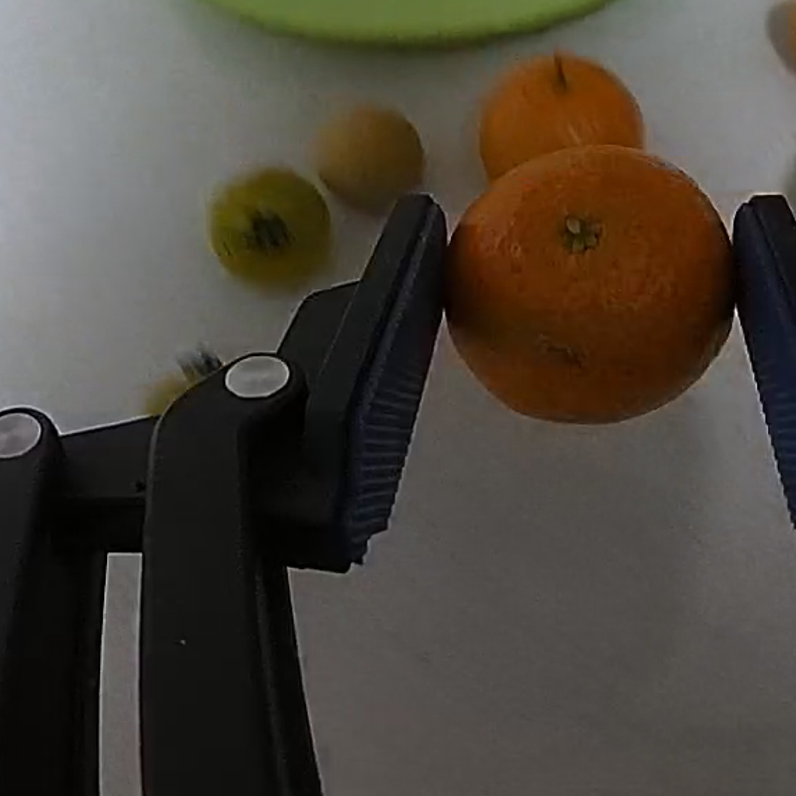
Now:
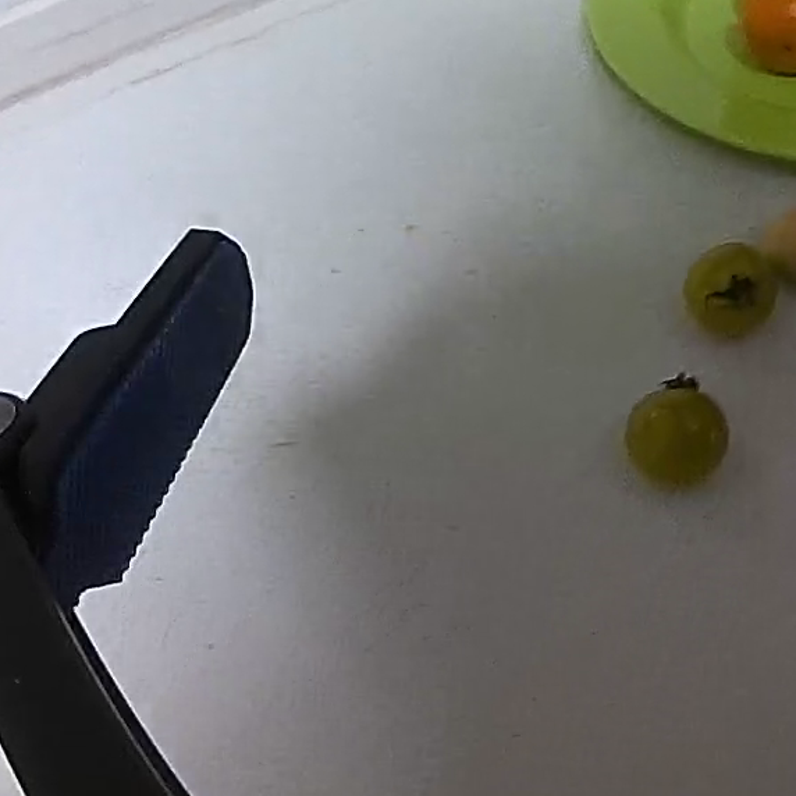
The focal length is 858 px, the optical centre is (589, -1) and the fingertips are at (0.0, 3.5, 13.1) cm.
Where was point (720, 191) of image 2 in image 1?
[286, 90]
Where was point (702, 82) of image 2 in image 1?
out of view
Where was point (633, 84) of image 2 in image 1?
out of view
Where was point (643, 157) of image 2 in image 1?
[199, 62]
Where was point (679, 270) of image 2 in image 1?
[205, 207]
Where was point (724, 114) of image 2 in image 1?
out of view
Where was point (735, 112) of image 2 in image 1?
out of view
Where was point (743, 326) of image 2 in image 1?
[290, 268]
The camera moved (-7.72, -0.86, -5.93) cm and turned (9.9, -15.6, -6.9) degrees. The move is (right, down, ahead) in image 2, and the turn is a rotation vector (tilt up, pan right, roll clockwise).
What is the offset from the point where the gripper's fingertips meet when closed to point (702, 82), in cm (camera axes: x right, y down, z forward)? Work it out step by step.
Same point in image 1: out of view, so can't triangulate
Depth ≈ 34.7 cm
Right of the camera = (x − centre x) × depth ÷ focal length = (702 − 589) × 34.7 ÷ 858 = 4.6 cm
Down from the camera = (y − centre y) × depth ÷ focal length = (82 − (-1)) × 34.7 ÷ 858 = 3.4 cm
Offset = (right, down, depth) − fingertips = (4.6, 3.4, 34.7) − (0.0, 3.5, 13.1) = (4.6, -0.1, 21.6) cm
Between the fingers? no
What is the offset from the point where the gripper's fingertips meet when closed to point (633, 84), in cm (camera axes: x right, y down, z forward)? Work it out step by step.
Same point in image 1: out of view, so can't triangulate
Depth ≈ 33.8 cm
Right of the camera = (x − centre x) × depth ÷ focal length = (633 − 589) × 33.8 ÷ 858 = 1.7 cm
Down from the camera = (y − centre y) × depth ÷ focal length = (84 − (-1)) × 33.8 ÷ 858 = 3.3 cm
Offset = (right, down, depth) − fingertips = (1.7, 3.3, 33.8) − (0.0, 3.5, 13.1) = (1.7, -0.2, 20.7) cm
Between the fingers? no
